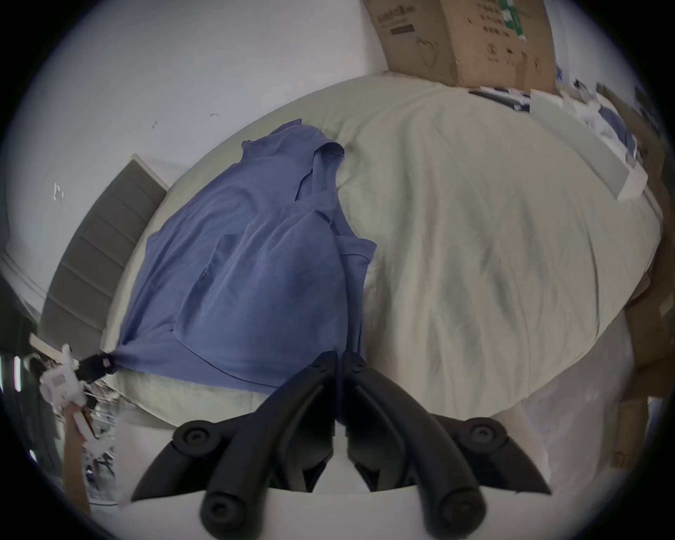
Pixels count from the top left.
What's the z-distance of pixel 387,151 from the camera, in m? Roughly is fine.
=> ~0.24 m
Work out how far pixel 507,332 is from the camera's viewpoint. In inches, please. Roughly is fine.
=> ~4 in
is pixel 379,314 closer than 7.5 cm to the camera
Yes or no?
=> no
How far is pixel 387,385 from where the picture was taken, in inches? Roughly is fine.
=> ~3 in
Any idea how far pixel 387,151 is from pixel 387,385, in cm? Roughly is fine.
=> ~27 cm
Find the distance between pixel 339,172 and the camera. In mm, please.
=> ~247 mm
